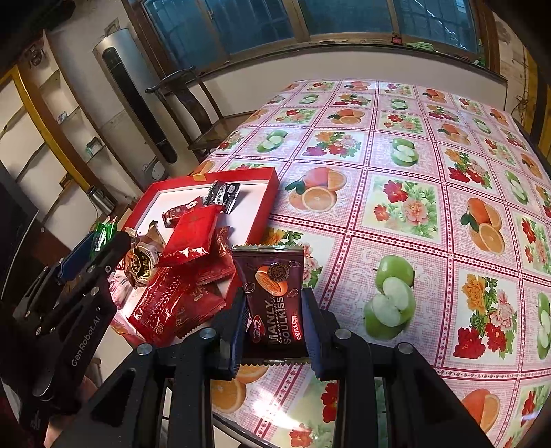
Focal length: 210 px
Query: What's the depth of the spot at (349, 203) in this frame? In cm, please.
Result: 24.7 centimetres or so.
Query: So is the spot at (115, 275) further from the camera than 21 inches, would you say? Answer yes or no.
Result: No
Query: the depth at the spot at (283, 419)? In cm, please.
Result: Estimated at 12.5 centimetres.
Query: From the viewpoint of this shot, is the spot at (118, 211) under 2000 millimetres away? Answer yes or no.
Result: Yes
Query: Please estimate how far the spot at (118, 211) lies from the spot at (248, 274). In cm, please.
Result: Best guess: 182.5 centimetres.
